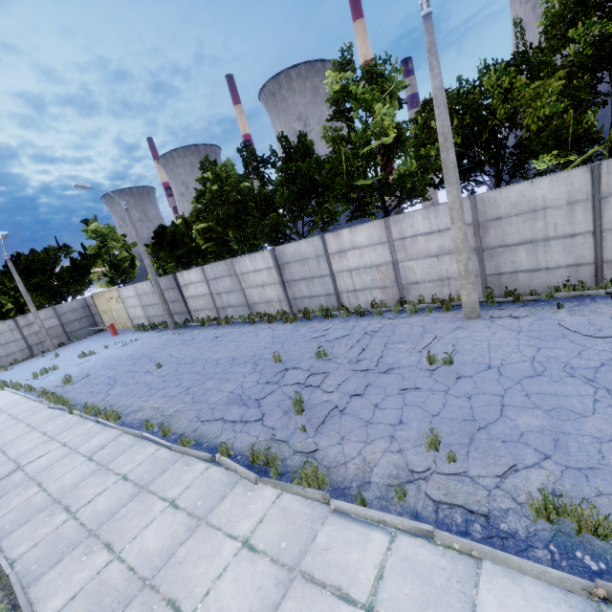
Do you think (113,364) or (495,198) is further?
(113,364)

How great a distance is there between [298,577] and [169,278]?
2050 cm

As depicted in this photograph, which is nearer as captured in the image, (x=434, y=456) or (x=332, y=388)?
(x=434, y=456)

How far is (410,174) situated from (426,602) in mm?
15153

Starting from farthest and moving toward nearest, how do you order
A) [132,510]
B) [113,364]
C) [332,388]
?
[113,364]
[332,388]
[132,510]

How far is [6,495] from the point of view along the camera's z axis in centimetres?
745

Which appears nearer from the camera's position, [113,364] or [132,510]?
[132,510]

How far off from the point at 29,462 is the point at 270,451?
760 cm

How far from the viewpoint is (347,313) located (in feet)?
44.6

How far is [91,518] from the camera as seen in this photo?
5.91 meters

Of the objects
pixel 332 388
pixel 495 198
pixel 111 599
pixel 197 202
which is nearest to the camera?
pixel 111 599

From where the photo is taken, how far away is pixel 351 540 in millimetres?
4137

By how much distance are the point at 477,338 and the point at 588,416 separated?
368 centimetres

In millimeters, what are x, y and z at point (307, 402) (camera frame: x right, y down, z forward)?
(36, 2406, 7660)

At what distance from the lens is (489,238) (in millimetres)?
10406

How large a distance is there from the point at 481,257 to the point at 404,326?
363cm

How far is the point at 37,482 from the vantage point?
7.64m

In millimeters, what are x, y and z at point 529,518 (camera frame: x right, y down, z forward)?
(2792, 2660, 3826)

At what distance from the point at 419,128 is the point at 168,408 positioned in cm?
1504

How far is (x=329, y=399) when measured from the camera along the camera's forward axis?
7672 millimetres

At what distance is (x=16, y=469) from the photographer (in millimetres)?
8453

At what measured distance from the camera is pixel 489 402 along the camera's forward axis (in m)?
6.02

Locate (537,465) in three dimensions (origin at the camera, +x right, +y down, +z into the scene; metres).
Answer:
(3.39, 2.33, 4.48)
